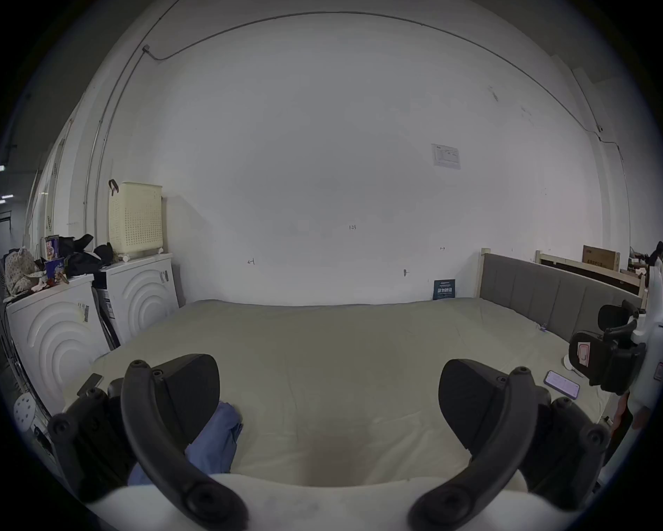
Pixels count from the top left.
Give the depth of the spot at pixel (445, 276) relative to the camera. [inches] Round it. ~48 inches
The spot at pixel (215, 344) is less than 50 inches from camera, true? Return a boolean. true
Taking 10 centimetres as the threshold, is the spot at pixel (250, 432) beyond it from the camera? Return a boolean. true
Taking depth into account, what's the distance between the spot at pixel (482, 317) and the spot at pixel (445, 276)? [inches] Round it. ~17 inches
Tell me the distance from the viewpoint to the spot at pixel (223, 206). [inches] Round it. ~45 inches
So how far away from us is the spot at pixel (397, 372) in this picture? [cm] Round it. ~56 centimetres
